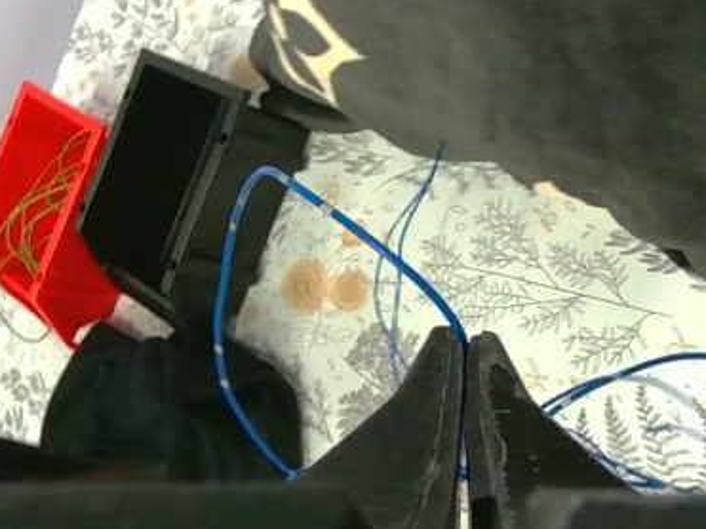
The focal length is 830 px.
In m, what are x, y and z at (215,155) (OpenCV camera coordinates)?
(-0.086, -0.071, 0.548)

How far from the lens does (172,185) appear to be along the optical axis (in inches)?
26.14

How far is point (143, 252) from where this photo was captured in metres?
0.670

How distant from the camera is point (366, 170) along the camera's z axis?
1.874 ft

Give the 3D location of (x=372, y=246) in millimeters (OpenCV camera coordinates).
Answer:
(15, -12, 559)

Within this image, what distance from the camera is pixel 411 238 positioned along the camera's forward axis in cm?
54.1

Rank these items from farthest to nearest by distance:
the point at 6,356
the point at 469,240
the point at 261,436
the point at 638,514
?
the point at 6,356
the point at 261,436
the point at 469,240
the point at 638,514

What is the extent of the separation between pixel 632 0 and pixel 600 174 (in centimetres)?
8.3

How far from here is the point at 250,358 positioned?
1.931 ft

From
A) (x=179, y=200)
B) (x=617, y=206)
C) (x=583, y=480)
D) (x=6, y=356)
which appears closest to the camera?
(x=583, y=480)

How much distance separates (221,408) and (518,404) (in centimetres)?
49.2

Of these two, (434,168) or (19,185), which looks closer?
(434,168)

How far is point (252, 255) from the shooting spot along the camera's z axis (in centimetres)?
61.1

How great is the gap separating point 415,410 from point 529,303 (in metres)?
0.393

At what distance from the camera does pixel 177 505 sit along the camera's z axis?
0.115 feet

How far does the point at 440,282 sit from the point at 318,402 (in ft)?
0.403

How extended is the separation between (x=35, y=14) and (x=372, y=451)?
84.5 centimetres

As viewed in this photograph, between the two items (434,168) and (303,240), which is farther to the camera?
(303,240)

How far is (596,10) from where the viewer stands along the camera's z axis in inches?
10.39

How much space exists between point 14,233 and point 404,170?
345 mm

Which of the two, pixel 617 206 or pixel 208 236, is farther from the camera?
pixel 208 236

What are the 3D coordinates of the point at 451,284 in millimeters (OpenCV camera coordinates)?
(64, 12, 517)

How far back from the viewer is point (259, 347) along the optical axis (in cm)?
61.0
